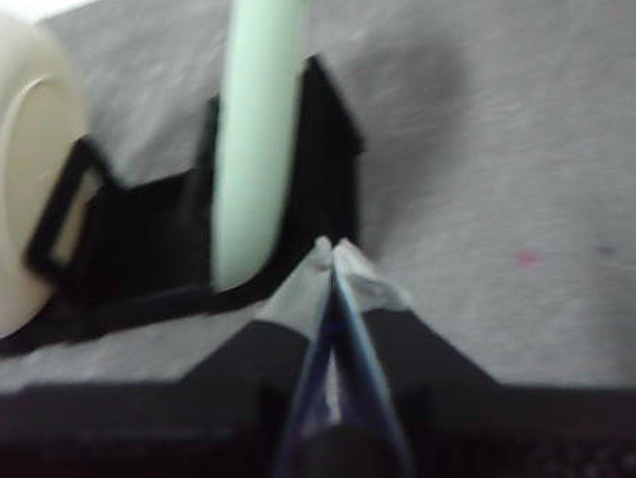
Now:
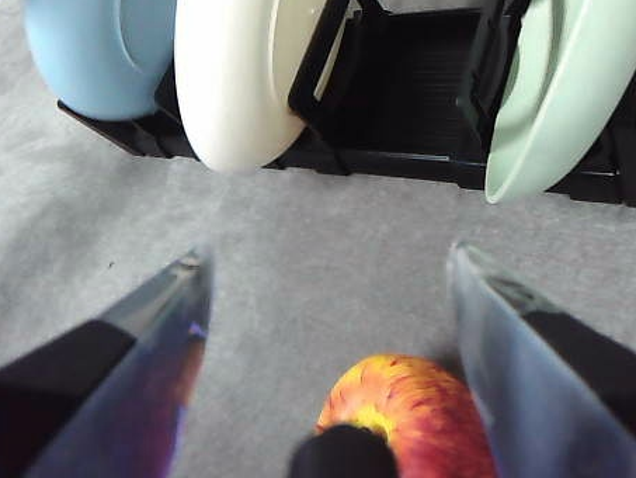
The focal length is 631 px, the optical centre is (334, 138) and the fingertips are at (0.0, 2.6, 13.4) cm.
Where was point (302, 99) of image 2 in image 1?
[40, 256]
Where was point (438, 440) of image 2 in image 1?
out of view
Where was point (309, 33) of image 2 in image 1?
[42, 199]
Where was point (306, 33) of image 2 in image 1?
[38, 199]
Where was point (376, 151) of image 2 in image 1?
[124, 300]
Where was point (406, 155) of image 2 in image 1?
[153, 295]
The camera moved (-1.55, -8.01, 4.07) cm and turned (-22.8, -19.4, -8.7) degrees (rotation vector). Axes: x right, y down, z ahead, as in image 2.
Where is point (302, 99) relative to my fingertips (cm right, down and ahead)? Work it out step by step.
In image 1: (40, 256)
Lens distortion: small
Without the rotation = (40, 256) rotated by (22.8, 19.4, 8.7) degrees = (277, -26)
Shift in y = -26 − 99 = -125 px
Pixels from centre = -26 − 138 = -164 px
Depth = (focal length × move down − pixels from centre × move ahead) / shift = (631 × (-8.01) − (-164) × 4.07) / (-125) = (-5054.31 − (-667.48)) / (-125) = -4386.83 / (-125) = 35.1 cm
Right of the camera = (x − centre x) × depth / focal length = (302 − 334) × 35.1 / 631 = -1.8 cm
Down from the camera = (y − centre y) × depth / focal length = (99 − 138) × 35.1 / 631 = -2.2 cm
Offset = (right, down, depth) − fingertips = (-1.8, -2.2, 35.1) − (0.0, 2.6, 13.4) = (-1.8, -4.8, 21.7) cm
Between the fingers? no
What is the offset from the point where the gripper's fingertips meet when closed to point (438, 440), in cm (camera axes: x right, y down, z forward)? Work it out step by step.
In image 1: out of view, so can't triangulate
Depth ≈ 23.4 cm
Right of the camera = (x − centre x) × depth / focal length = (438 − 334) × 23.4 / 631 = 3.9 cm
Down from the camera = (y − centre y) × depth / focal length = (440 − 138) × 23.4 / 631 = 11.2 cm
Offset = (right, down, depth) − fingertips = (3.9, 11.2, 23.4) − (0.0, 2.6, 13.4) = (3.9, 8.6, 10.0) cm
Between the fingers? no
